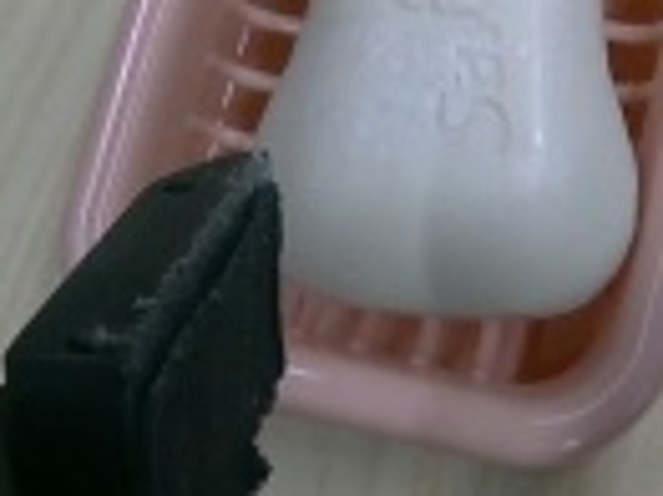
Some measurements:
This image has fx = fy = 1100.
Can you tell me which is farther away, the soap seen at (468, 12) or point (179, 149)?
From the camera's viewpoint, the farther of the soap seen at (468, 12) and point (179, 149) is point (179, 149).

Find the distance between point (235, 88) and the camera. No need to be exact.
Point (235, 88) is at a depth of 175 mm.

From the camera, how far is point (630, 316)? No need to be exact.
The distance from the camera to point (630, 316) comes out to 140 mm.

how far apart point (179, 149) and the soap seen at (468, 12)
No need to be exact.
Going straight from point (179, 149) to the soap seen at (468, 12) covers 53 mm.

I need to know: is point (533, 311) over 60 mm from the camera? Reply YES or NO.
YES.

how far between point (554, 382) and point (539, 129)
No need to be exact.
The Euclidean distance from point (554, 382) to point (539, 129) measures 35 mm.

Measured from the camera, is point (88, 108) farther than point (539, 129)? Reply YES or NO.
YES.

